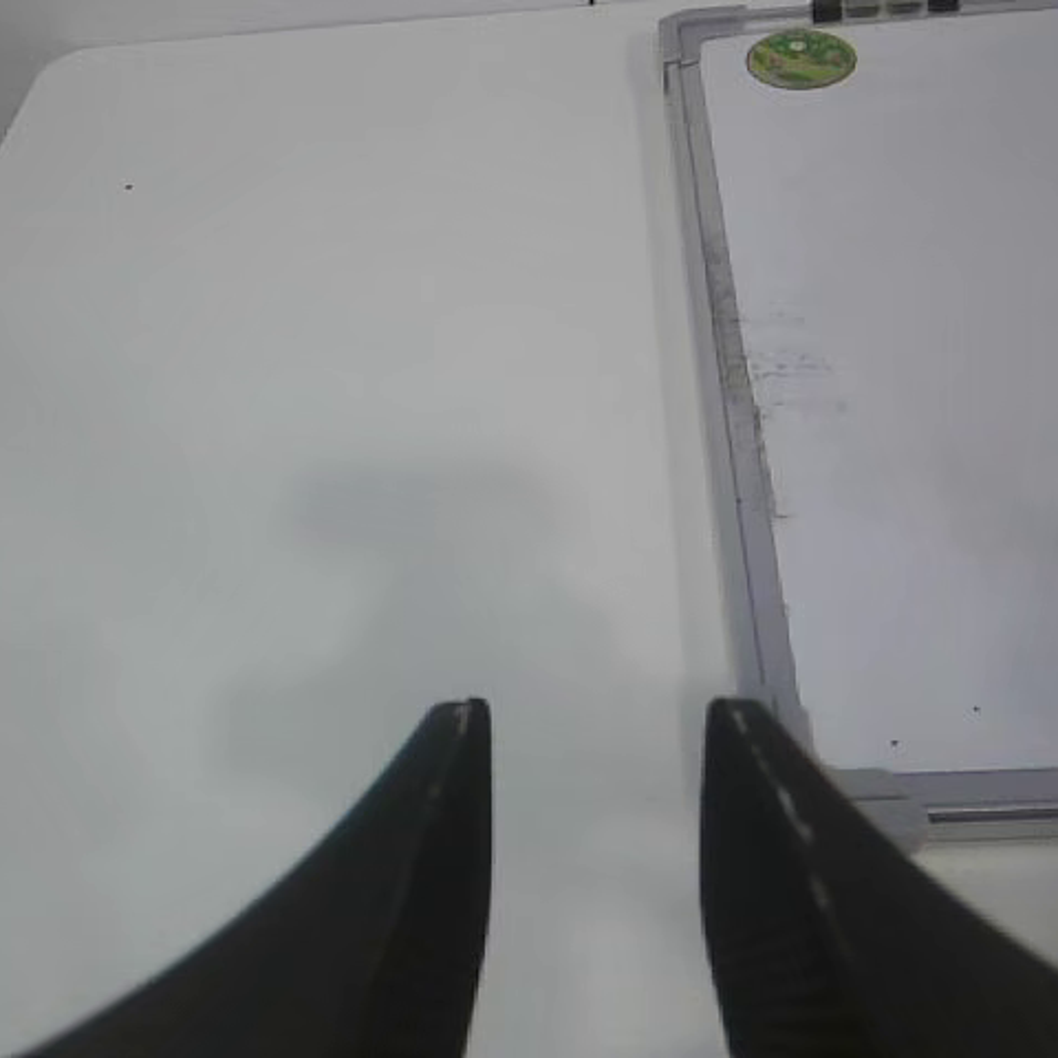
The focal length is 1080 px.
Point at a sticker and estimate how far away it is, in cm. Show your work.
Location: (799, 56)
Edge pixels: (748, 59), (856, 59)
Span in pixels = 856 - 748 = 108 px
Actual span ≈ 5.4 cm
Depth = focal length · actual span / span in pixels = 1080 · 5.4 / 108 = 54.0 cm
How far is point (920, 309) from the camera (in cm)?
43.9
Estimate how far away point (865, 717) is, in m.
0.332
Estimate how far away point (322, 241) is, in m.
0.515
